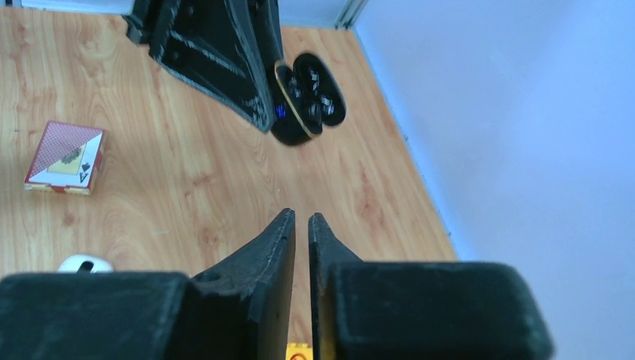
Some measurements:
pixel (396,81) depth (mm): 713
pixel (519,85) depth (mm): 496
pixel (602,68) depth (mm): 409
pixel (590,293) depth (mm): 456
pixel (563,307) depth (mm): 488
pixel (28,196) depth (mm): 388
